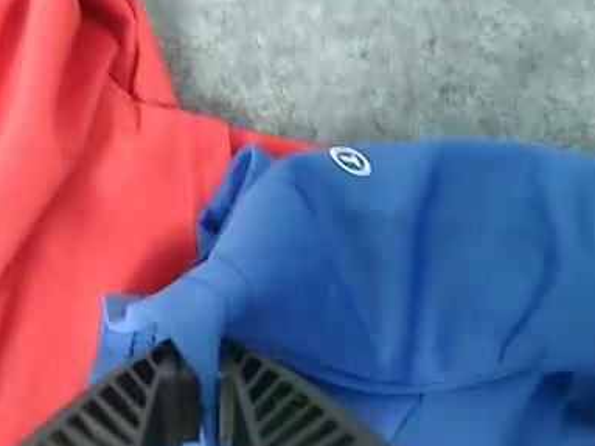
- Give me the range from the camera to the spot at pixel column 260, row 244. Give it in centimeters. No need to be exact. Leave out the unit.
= 15
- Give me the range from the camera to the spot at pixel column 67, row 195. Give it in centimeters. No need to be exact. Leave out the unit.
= 21
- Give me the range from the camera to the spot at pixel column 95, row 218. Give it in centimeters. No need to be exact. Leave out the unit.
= 22
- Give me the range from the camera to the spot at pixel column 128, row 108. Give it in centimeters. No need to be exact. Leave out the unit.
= 23
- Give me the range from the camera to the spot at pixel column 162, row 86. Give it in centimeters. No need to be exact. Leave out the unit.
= 24
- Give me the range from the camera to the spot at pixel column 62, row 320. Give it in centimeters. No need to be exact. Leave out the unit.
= 21
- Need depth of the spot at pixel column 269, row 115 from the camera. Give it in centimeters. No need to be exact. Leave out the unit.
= 26
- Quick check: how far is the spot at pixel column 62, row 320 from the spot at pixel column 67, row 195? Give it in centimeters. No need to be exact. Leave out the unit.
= 4
